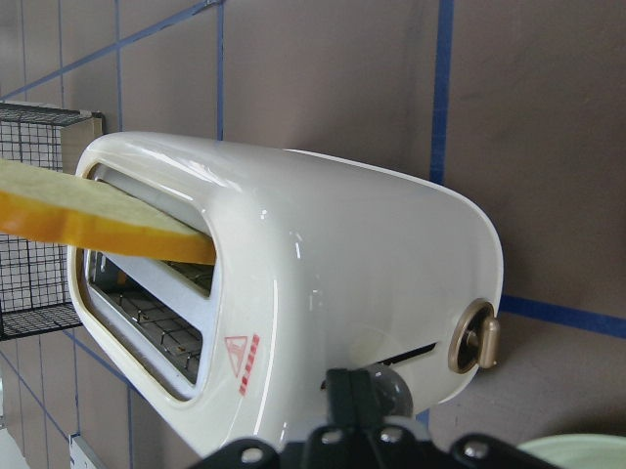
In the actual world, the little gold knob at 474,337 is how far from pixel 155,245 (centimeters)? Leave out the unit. 15.7
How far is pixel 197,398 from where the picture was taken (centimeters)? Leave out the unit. 19.1
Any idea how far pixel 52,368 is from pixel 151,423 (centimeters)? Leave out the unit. 46.8
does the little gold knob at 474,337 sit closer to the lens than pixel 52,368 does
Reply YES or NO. YES
